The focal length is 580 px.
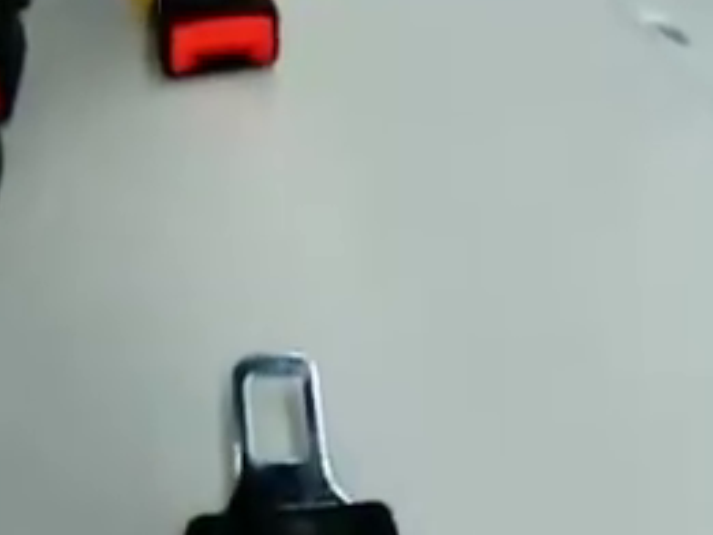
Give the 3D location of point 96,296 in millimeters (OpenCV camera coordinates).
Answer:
(-79, 7, 164)

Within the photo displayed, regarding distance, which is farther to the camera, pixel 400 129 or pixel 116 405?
pixel 400 129

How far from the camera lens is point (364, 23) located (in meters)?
0.28

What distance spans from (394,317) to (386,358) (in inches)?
0.58

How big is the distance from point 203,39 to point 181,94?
26mm

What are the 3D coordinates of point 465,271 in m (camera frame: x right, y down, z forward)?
(0.036, 0.001, 0.189)

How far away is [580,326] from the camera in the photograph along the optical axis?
0.18 meters

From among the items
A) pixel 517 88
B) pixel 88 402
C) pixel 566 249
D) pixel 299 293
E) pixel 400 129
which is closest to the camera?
pixel 88 402

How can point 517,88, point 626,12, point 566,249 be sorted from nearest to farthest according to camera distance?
point 566,249 → point 517,88 → point 626,12

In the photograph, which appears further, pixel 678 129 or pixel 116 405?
pixel 678 129

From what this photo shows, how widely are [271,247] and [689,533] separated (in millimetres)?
162

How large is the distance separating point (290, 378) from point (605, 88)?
242 mm

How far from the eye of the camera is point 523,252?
19.9cm

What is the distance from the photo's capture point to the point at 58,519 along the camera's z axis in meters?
0.12

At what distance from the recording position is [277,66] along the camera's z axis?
248 mm

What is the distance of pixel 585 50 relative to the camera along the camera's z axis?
0.31 m

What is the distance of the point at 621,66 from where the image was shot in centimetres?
31.2

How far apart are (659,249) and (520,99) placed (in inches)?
3.78

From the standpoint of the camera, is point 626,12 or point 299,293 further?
point 626,12

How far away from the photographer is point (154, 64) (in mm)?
242

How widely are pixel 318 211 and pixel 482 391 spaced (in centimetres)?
8.1

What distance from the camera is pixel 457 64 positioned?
0.27 meters

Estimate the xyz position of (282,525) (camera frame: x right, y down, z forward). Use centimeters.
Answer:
(-1.6, 5.4, 11.3)
